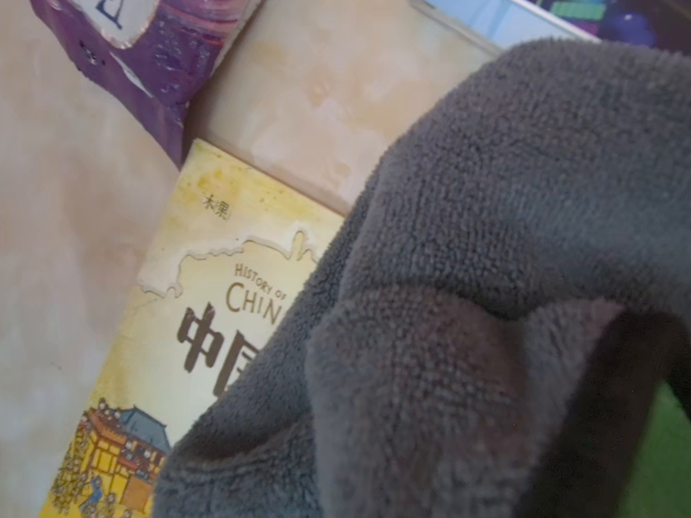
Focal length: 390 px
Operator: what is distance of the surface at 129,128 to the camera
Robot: The depth is 18.2 cm.
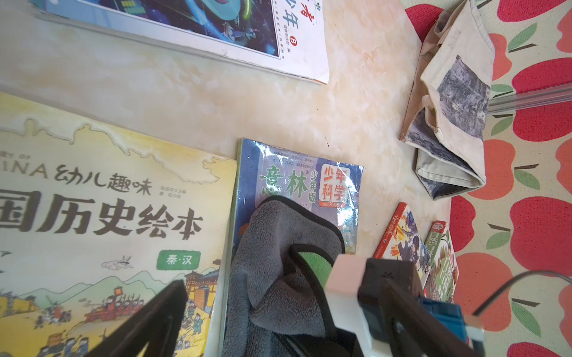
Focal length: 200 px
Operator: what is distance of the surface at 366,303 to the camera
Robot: The depth is 10.0 cm.
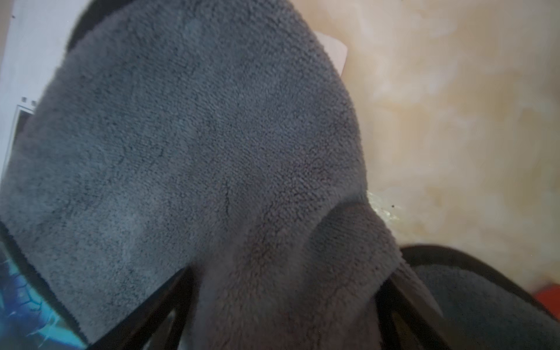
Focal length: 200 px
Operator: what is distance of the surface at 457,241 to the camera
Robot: The depth is 10.0 cm.
